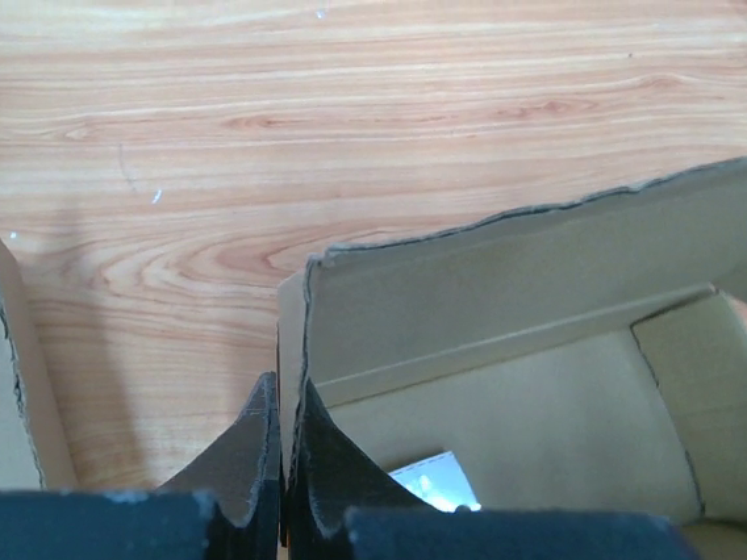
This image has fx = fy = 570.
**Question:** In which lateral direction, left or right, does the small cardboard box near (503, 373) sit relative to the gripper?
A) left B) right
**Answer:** B

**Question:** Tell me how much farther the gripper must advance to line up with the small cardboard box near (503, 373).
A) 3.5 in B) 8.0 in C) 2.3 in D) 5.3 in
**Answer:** C

